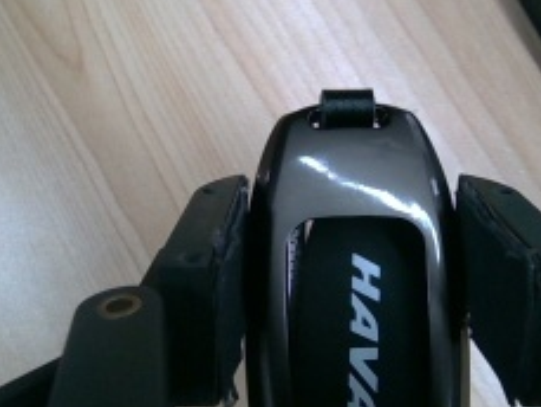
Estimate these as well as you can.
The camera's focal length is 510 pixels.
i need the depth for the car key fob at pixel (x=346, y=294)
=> 3.4 in
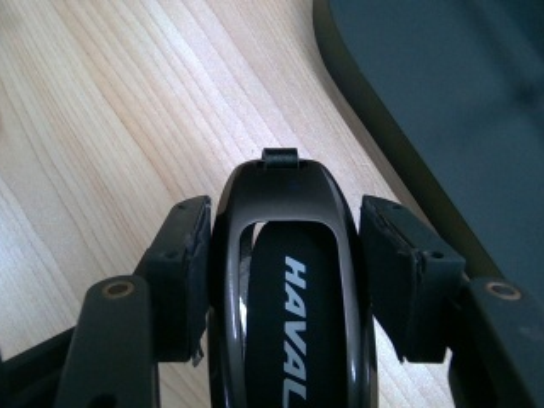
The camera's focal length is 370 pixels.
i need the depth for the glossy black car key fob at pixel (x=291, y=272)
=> 3.5 in
